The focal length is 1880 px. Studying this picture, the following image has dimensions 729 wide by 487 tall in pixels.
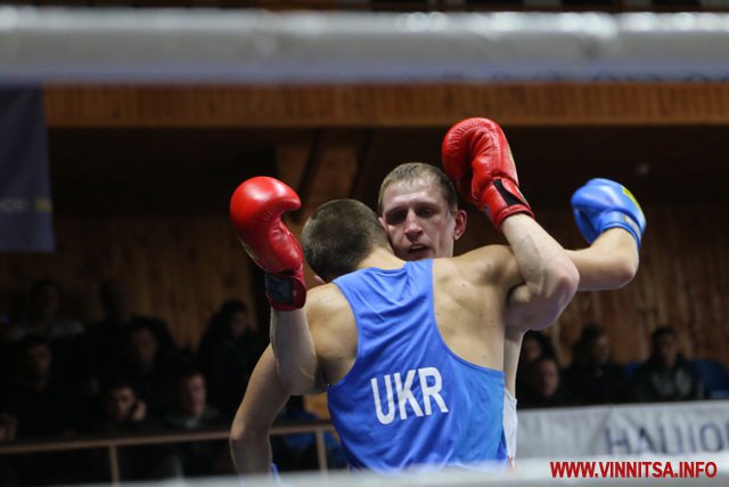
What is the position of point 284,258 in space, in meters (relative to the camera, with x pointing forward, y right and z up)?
(3.26, -0.14, -0.03)

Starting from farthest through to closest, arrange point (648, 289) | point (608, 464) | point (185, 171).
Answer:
point (648, 289)
point (185, 171)
point (608, 464)

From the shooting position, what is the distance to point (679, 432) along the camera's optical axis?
10299 mm

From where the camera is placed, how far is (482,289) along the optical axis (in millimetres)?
3552

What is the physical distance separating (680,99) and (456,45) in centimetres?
1008

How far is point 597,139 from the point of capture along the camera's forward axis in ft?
39.5

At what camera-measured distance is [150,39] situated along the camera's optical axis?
1.63 metres

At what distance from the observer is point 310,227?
12.6ft

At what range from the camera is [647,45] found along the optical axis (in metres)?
1.75

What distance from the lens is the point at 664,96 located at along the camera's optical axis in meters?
11.7

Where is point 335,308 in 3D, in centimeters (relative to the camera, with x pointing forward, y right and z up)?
(360, -6, -12)

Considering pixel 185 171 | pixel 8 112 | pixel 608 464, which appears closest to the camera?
pixel 608 464

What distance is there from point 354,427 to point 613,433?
6722 mm

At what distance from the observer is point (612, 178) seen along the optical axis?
13474 mm

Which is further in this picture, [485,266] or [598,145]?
[598,145]

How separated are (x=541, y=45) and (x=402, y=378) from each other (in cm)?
176

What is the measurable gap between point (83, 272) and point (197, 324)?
941 millimetres

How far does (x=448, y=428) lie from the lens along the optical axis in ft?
11.2

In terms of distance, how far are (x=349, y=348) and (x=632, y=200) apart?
87 centimetres

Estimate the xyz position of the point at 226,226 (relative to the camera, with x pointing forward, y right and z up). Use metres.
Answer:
(14.18, -1.04, 0.13)

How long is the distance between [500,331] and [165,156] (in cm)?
781

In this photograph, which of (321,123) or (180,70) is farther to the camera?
(321,123)
